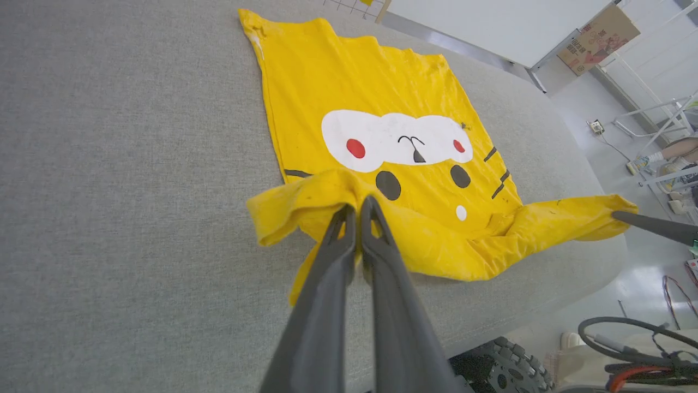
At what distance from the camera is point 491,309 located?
30.2 cm

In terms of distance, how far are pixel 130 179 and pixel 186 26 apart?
0.18 metres

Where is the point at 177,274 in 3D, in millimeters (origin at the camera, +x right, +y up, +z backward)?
(-122, -62, -185)

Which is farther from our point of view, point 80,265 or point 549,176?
point 549,176

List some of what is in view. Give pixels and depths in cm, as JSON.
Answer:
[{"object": "garment", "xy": [349, 76], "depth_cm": 33.4}]

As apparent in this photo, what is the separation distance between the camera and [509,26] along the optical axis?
1.22 meters

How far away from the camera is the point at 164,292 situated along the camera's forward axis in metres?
0.18

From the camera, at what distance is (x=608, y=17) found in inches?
73.62

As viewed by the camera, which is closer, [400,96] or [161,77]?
[161,77]

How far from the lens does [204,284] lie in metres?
0.19

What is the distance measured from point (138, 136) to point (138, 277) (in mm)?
110

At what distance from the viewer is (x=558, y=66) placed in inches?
83.73

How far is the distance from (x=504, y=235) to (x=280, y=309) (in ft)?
0.87

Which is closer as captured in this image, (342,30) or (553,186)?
(342,30)

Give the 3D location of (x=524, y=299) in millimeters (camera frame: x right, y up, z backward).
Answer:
(223, -144, -332)

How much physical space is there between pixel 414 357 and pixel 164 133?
0.810ft

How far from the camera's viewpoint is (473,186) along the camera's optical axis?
349mm

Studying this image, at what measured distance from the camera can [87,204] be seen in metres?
0.18
